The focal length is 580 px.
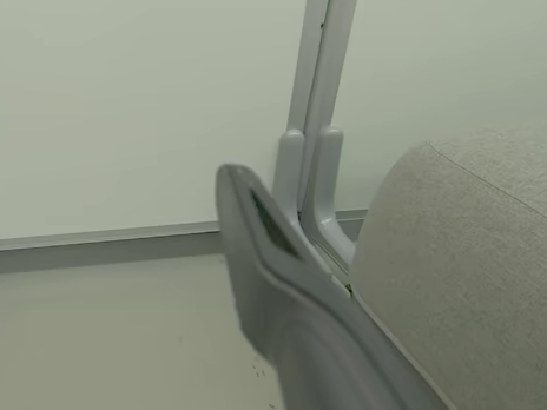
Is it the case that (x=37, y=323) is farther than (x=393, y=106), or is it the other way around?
(x=393, y=106)

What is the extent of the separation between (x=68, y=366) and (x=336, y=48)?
1.962ft

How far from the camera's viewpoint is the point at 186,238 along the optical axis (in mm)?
1045

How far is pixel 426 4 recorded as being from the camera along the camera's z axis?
0.94 metres

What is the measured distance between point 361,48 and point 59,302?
1.952 feet

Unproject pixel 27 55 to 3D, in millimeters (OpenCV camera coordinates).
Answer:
(-314, -197, 705)

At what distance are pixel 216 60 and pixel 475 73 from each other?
17.55 inches

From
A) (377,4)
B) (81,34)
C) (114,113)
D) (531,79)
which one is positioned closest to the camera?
(81,34)

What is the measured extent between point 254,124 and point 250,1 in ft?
0.62

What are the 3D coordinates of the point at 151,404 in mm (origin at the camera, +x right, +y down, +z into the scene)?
(-147, 248, 727)

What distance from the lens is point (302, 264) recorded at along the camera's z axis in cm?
8.8

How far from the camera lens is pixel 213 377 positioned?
787 millimetres

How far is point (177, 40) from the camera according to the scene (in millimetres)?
794

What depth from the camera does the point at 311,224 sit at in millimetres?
1025

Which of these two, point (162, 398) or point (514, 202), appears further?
point (162, 398)

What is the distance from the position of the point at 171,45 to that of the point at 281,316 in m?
0.76

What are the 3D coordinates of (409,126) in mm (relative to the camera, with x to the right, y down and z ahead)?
(213, -131, 1048)

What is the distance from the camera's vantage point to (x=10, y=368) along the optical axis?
2.351 feet

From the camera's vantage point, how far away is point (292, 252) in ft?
0.30

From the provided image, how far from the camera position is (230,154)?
3.024ft

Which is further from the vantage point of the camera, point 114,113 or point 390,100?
point 390,100

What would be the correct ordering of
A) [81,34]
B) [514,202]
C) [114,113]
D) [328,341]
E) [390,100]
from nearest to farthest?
1. [328,341]
2. [514,202]
3. [81,34]
4. [114,113]
5. [390,100]

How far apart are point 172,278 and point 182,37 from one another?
385 mm
